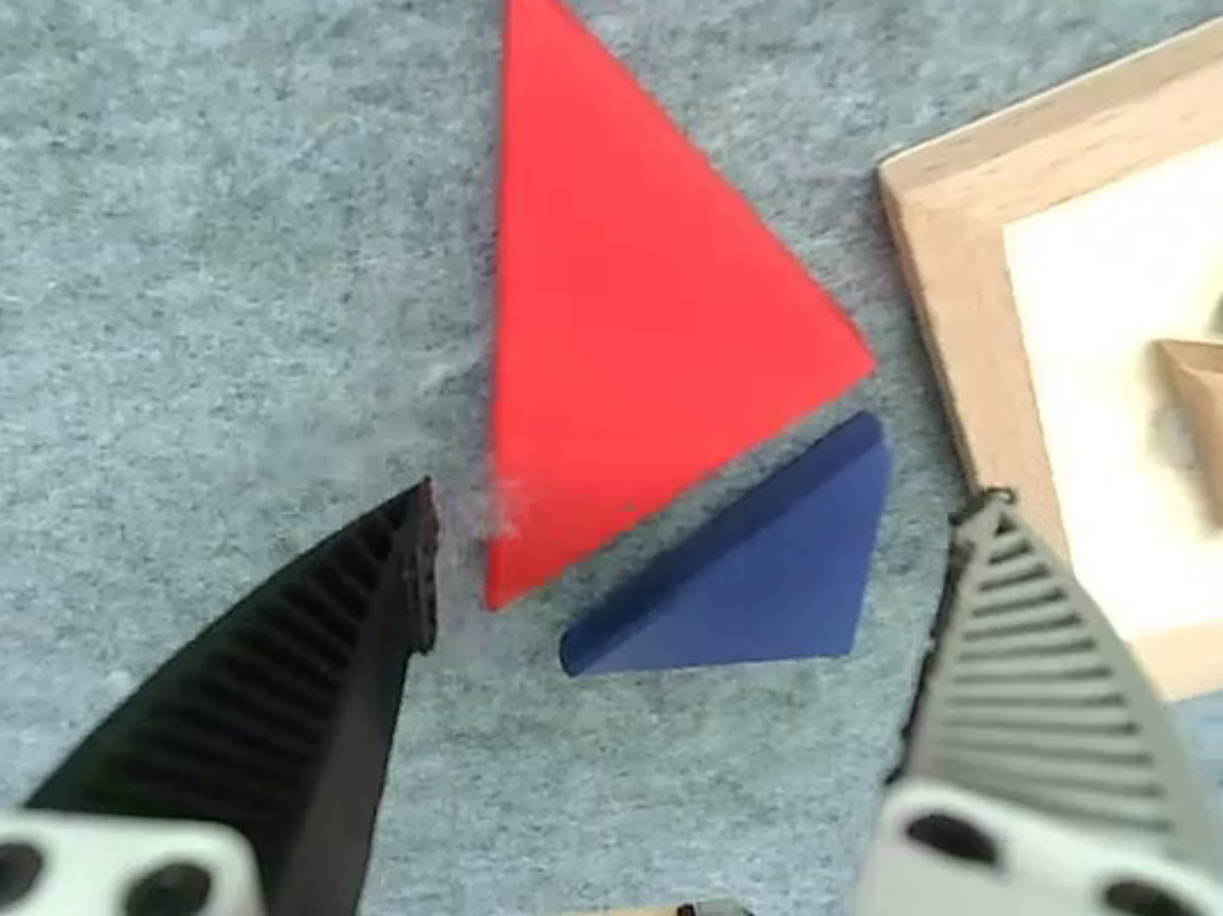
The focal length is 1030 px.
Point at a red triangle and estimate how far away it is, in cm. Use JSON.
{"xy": [664, 336], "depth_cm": 12.8}
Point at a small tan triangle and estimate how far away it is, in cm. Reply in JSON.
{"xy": [1194, 363], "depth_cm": 13.4}
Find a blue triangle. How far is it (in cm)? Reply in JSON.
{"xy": [767, 584], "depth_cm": 15.8}
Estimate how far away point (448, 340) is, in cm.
13.9
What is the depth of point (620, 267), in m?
0.122
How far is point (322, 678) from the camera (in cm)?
9.7
